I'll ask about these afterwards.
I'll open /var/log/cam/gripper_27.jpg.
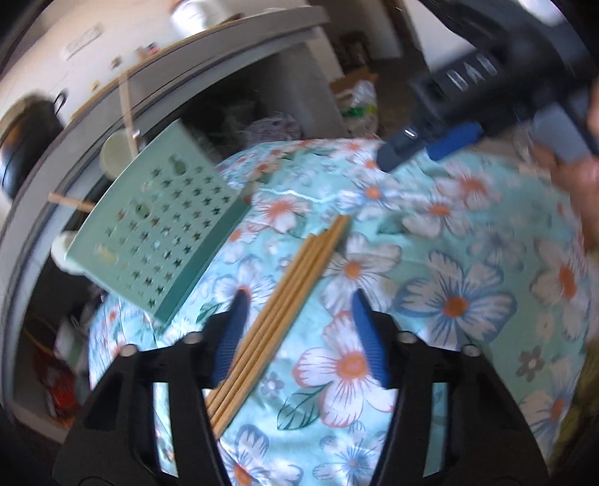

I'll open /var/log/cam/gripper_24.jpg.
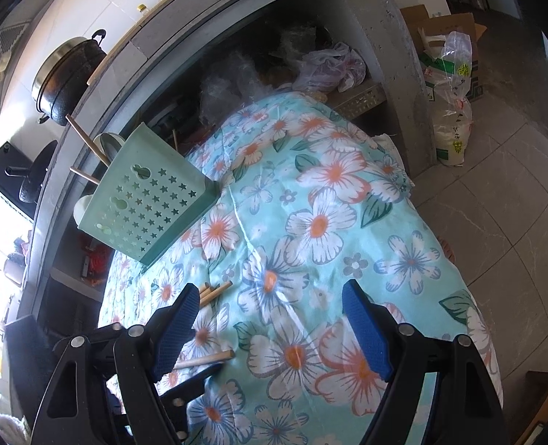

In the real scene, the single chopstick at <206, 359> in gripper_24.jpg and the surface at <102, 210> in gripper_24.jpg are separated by 9.4 inches, point to point.
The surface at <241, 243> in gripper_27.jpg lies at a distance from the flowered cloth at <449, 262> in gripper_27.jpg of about 7.1 inches.
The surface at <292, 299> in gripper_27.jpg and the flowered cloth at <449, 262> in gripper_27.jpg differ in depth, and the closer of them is the flowered cloth at <449, 262> in gripper_27.jpg.
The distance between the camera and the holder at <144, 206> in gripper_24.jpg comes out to 10.4 inches.
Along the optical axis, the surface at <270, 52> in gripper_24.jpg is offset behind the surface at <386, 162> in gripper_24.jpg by 5.9 inches.
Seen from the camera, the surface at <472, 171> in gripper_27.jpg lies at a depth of 6.9 inches.
